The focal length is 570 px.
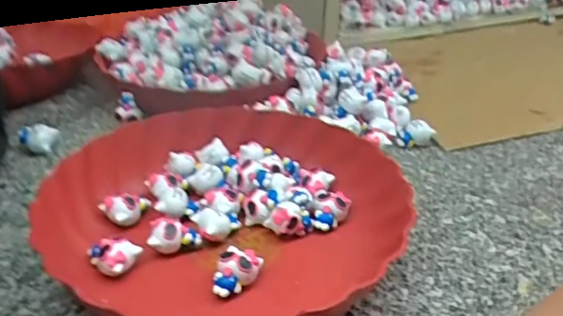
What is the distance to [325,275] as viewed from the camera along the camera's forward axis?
379 mm

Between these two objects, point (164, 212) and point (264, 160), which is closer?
point (164, 212)

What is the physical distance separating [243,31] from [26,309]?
0.351 meters

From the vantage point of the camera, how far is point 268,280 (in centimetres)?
37.0

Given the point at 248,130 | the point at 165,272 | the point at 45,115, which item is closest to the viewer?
the point at 165,272

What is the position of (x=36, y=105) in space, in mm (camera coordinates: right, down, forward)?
(-259, -56, 604)

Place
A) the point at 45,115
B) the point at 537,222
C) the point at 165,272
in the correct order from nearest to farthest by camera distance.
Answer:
the point at 165,272
the point at 537,222
the point at 45,115

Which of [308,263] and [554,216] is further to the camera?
[554,216]

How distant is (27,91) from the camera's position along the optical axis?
1.936 feet

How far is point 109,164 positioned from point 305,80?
0.689 ft

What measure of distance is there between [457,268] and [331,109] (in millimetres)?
217

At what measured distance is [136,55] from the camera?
0.620m

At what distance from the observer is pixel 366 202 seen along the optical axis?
43.5 cm

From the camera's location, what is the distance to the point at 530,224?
0.437 metres

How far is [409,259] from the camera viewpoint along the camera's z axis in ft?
1.311

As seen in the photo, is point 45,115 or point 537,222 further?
point 45,115

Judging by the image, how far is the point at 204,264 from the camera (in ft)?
1.274

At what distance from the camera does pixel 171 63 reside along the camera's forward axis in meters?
0.576

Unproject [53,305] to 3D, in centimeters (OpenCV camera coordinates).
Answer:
(-14.2, 9.2, 35.6)

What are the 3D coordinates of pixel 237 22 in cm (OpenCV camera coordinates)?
(-4.7, -14.4, 60.4)

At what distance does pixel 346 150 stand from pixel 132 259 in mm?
188

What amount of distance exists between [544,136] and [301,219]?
28.5cm

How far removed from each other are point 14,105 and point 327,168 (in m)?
0.340
